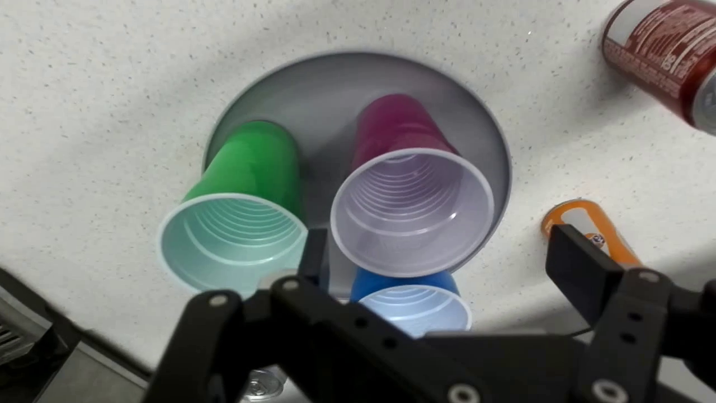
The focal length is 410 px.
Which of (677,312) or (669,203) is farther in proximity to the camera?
(669,203)

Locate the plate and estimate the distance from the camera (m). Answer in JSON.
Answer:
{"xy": [330, 81], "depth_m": 0.302}

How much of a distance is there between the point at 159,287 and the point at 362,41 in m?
0.345

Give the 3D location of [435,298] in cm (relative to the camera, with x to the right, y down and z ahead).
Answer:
(6.0, 8.3, 33.6)

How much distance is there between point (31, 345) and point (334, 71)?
17.03 inches

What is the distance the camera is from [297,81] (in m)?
0.301

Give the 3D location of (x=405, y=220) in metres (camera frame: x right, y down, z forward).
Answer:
(0.031, 0.017, 0.290)

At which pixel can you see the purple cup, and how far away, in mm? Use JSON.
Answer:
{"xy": [411, 201], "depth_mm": 304}

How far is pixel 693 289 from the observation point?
0.458 meters

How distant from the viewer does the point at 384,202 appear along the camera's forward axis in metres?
0.302

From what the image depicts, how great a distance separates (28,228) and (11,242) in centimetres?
3.2

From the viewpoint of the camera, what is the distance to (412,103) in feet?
0.982

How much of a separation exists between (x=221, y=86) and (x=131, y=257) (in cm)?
22.6

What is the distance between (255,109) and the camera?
1.026 ft

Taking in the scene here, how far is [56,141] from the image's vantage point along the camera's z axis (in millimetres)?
336

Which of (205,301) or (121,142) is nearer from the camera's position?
(205,301)

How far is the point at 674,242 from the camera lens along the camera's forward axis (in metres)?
0.416

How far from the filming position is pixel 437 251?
0.267 meters

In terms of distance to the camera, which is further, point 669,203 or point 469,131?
point 669,203
